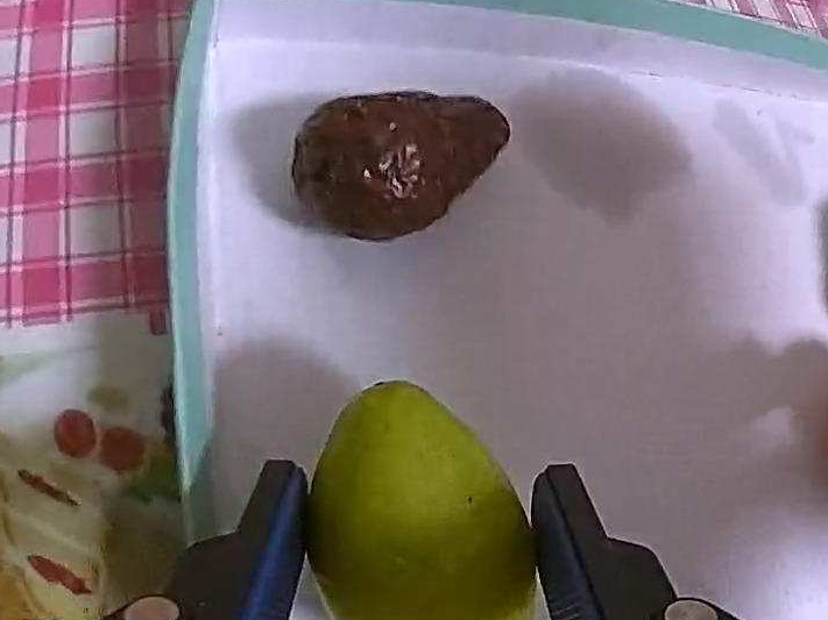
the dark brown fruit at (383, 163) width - 1.2 in
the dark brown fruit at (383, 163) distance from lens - 5.6 in
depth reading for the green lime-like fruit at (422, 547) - 4.0 in
